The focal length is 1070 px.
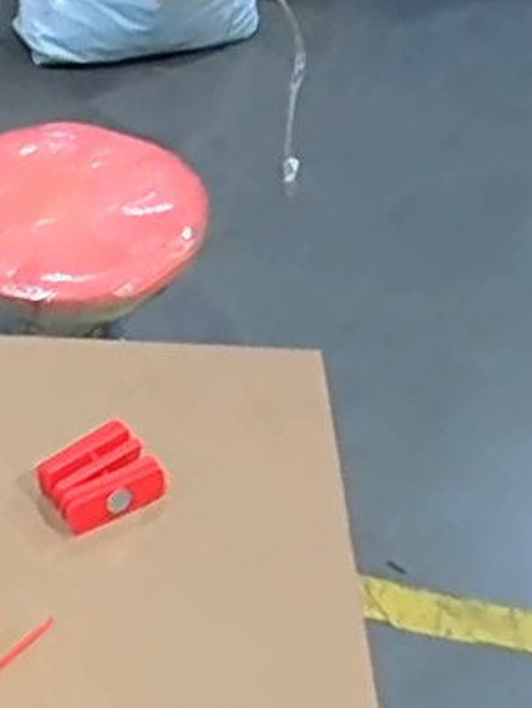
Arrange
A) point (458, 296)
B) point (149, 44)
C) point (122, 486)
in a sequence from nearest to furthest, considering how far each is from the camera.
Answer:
1. point (122, 486)
2. point (458, 296)
3. point (149, 44)

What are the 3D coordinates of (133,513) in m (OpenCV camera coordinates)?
(-0.076, 0.089, 0.609)

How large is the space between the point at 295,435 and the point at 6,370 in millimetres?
179

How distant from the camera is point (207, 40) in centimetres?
171.9

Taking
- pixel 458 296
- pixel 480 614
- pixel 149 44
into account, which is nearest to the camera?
pixel 480 614

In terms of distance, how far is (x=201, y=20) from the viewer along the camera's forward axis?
168.2 centimetres

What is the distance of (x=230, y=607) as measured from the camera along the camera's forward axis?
619 mm

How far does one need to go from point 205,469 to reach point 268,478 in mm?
37

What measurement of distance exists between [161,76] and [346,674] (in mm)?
1290

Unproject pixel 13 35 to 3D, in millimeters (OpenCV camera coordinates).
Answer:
(-418, -528, 1703)

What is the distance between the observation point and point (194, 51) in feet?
5.666

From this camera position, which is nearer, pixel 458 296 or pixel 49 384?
pixel 49 384

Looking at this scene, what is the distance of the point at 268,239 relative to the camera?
1.606 meters

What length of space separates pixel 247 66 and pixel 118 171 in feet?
2.555

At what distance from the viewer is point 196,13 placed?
1665 millimetres

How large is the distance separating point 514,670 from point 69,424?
0.611m

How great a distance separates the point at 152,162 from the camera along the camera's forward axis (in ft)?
3.498

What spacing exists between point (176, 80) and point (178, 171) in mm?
698

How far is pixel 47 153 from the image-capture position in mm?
1055

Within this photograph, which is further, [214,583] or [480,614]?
[480,614]

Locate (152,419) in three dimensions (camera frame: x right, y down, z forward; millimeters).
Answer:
(-67, 38, 632)

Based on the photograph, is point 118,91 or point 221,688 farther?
point 118,91

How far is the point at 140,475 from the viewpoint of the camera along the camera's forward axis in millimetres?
605
